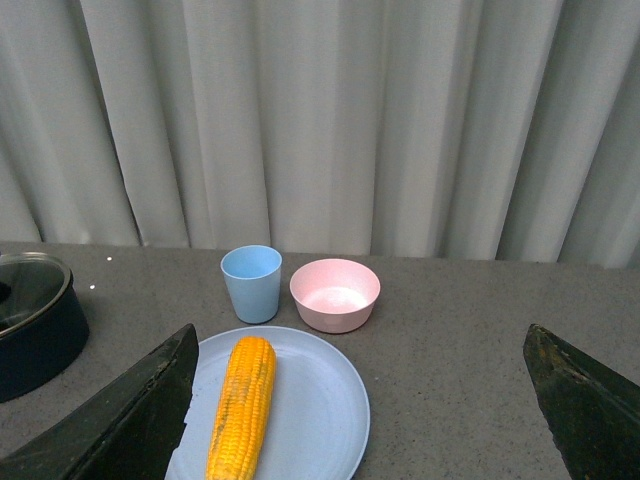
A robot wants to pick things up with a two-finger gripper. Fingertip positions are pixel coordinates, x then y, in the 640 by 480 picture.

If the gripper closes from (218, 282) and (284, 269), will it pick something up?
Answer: Yes

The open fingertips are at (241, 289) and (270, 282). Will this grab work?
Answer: No

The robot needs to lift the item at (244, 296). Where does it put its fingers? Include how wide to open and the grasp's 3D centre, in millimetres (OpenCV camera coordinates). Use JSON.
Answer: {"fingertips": [[219, 283], [287, 275]], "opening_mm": 90, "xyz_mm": [-89, 46, 530]}

